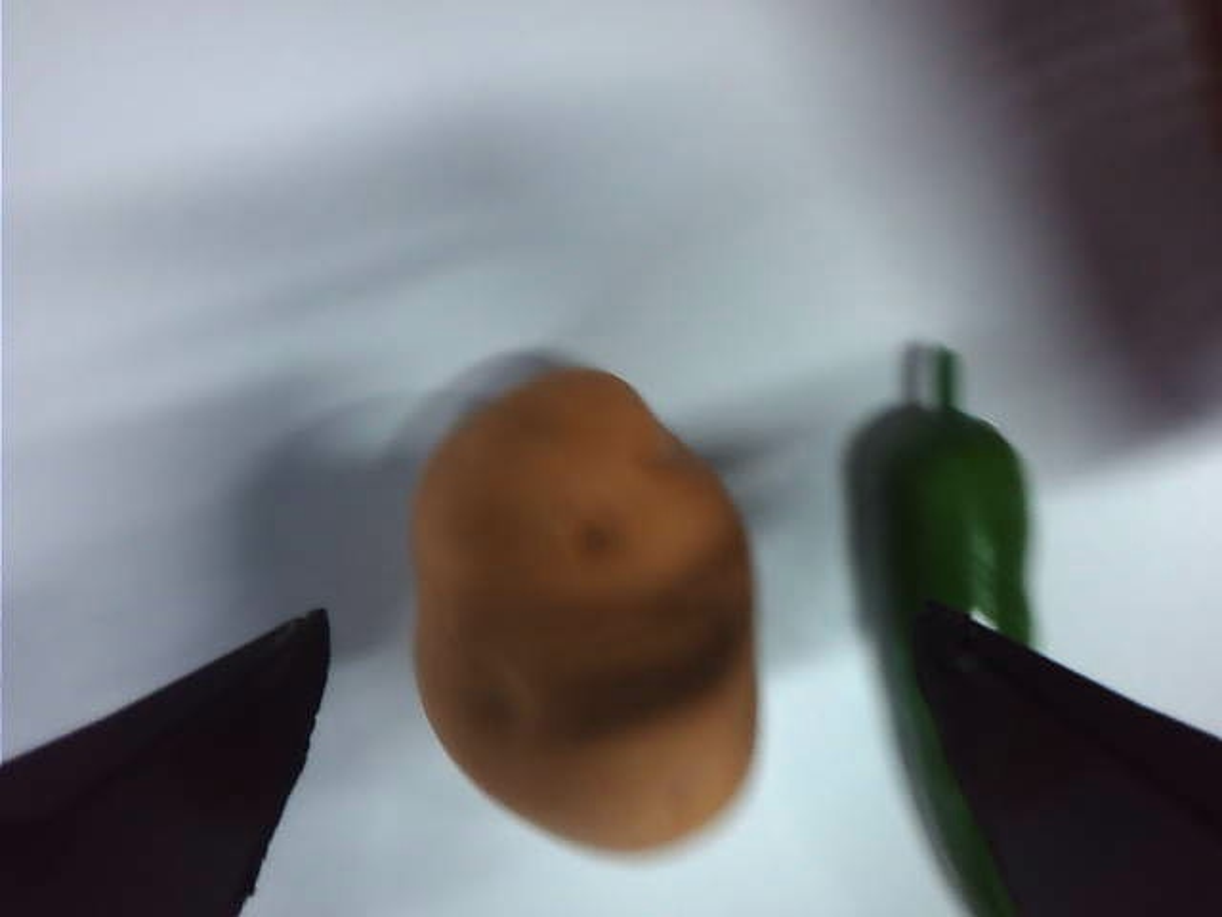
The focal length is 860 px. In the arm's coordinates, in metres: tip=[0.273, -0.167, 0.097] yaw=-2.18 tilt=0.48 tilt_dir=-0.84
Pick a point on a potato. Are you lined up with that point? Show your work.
Potato: pixel (583, 604)
Going straight down, the gripper lands at: (611, 624)
Error right in the picture ~ -0.005 m
Error up in the picture ~ 0.004 m
Picture right, in the arm's axes = (cos(yaw), sin(yaw)) = (cos(-2.18), sin(-2.18)) = (-0.572, -0.820)
Picture up, in the arm's axes = (-sin(yaw), cos(yaw)) = (0.820, -0.572)
Move = error right * picture right + error up * picture up = -0.005 * (-0.572, -0.820) + 0.004 * (0.820, -0.572) = (0.006, 0.002) m
Goal = tip + move = (0.273, -0.167) + (0.006, 0.002) = (0.279, -0.165) m
Length of the move = sqrt(0.006**2 + 0.002**2) = 0.006 m
Lined up (within 0.02 m)? 0.006 < 0.02, so yes
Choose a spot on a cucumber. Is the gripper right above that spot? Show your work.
Cucumber: pixel (963, 553)
Going straight down, the gripper lands at: (611, 624)
Error right in the picture ~ 0.081 m
Error up in the picture ~ 0.011 m
Picture right, in the arm's axes = (cos(yaw), sin(yaw)) = (cos(-2.18), sin(-2.18)) = (-0.572, -0.820)
Picture up, in the arm's axes = (-sin(yaw), cos(yaw)) = (0.820, -0.572)
Move = error right * picture right + error up * picture up = 0.081 * (-0.572, -0.820) + 0.011 * (0.820, -0.572) = (-0.037, -0.073) m
Goal = tip + move = (0.273, -0.167) + (-0.037, -0.073) = (0.236, -0.240) m
Length of the move = sqrt((-0.037)**2 + (-0.073)**2) = 0.082 m
Lined up (within 0.02 m)? 0.082 >= 0.02, so no
